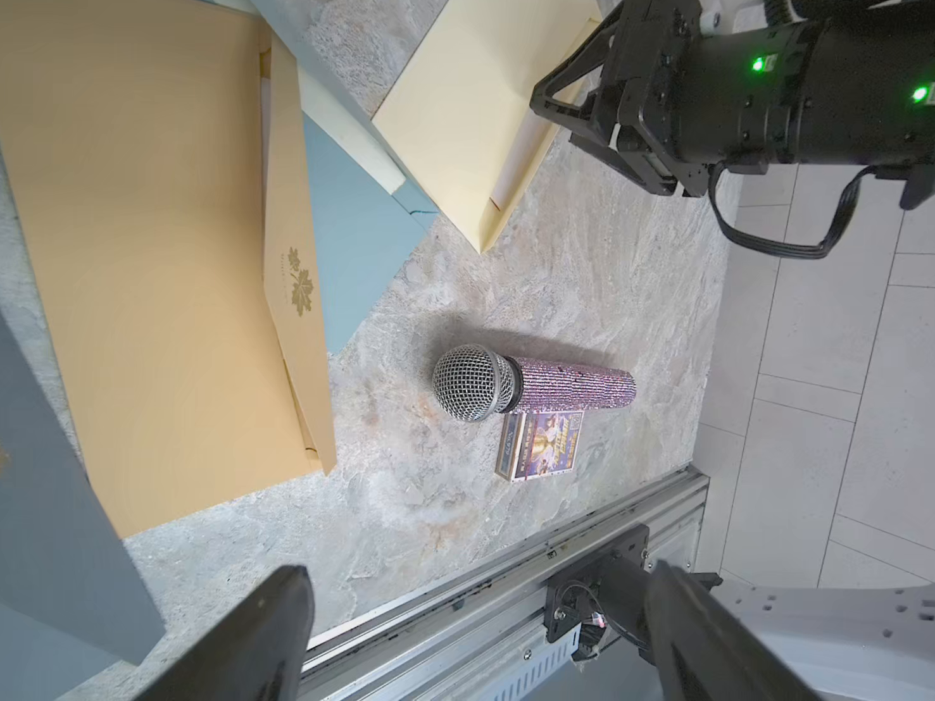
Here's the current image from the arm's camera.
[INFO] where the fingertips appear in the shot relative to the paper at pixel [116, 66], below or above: Below.
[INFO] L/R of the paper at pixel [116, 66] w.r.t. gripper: Left.
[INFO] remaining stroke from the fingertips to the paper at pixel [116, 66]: 13.4 centimetres.
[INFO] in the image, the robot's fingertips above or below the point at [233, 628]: Above.
